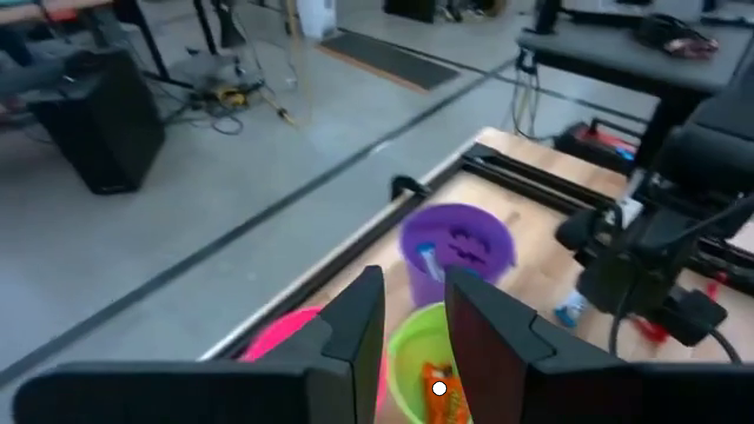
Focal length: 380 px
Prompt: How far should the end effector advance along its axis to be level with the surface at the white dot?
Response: Roughly 24.5 cm

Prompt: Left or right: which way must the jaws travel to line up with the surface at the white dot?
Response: Right

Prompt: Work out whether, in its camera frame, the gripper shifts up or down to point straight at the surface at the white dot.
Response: Down

